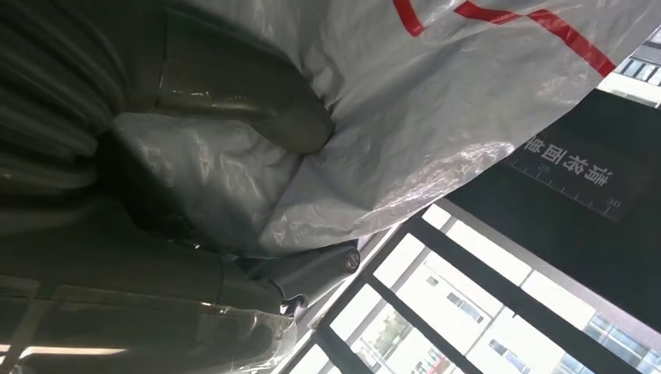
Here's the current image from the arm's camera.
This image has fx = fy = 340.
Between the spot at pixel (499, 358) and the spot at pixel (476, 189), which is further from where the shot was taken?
The spot at pixel (499, 358).

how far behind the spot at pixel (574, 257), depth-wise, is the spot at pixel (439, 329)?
2.01 m.

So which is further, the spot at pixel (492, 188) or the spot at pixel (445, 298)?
The spot at pixel (445, 298).

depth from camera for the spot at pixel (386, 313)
2.41 m.

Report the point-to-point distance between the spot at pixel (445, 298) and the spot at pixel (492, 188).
2.28 m.

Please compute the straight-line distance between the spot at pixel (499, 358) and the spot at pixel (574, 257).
2.23 m.

